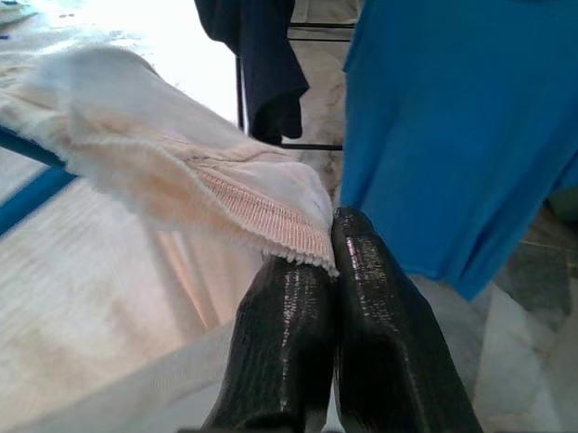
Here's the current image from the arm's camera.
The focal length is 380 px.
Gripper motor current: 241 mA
Query: Tell me which of the white cloth at pixel (133,169) and the surface at (138,281) is more distant from the lens.
Result: It's the surface at (138,281).
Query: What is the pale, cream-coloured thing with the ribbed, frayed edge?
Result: It is a piece of fabric, possibly a garment turned inside out.
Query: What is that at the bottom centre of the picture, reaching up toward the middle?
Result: It is the pair of shiny black gripper fingers.
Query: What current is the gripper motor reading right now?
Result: The gripper motor current reads 241 mA.
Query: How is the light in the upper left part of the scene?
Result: Very bright and washed out
